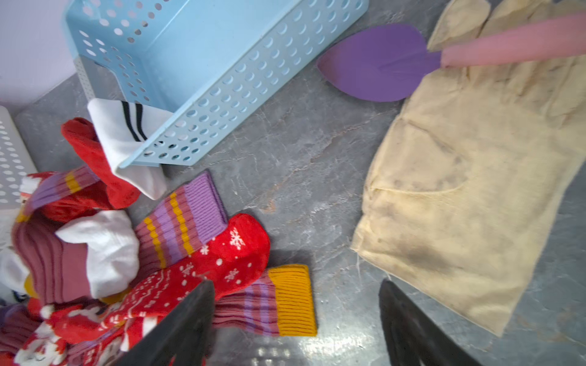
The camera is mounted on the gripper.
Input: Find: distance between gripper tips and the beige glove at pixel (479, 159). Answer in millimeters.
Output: 180 millimeters
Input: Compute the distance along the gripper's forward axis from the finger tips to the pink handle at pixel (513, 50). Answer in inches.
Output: 4.4 inches
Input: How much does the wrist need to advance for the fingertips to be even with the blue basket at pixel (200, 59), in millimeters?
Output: 242 millimeters
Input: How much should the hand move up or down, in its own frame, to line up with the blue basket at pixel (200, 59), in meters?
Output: 0.098 meters up
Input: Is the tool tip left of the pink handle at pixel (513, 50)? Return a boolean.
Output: true
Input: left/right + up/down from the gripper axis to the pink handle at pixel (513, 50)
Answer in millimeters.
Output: 159 millimeters right, 99 millimeters up
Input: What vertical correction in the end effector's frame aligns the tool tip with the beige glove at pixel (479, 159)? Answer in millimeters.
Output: 25 millimeters up
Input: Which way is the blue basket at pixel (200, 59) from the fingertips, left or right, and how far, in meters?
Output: 0.126 meters left
